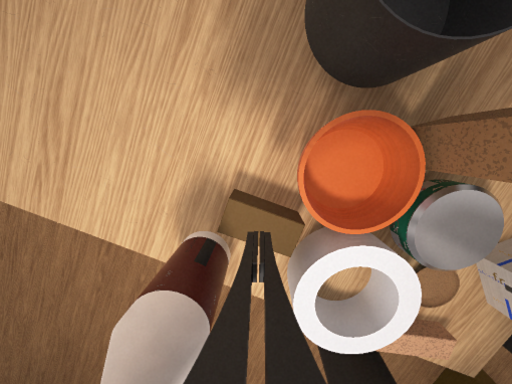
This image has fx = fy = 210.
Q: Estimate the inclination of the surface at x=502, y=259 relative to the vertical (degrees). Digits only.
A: 0
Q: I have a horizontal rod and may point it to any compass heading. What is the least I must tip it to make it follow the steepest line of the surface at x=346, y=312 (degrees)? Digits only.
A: 90
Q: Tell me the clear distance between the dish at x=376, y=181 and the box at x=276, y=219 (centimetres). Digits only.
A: 1.0
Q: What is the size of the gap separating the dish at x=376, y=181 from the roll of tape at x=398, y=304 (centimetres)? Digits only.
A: 0.8
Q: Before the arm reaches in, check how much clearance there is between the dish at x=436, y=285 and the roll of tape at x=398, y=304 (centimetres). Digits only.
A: 1.8
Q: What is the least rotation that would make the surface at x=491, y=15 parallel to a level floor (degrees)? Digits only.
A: 90
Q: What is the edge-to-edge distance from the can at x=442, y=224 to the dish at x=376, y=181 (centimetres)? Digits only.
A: 1.5
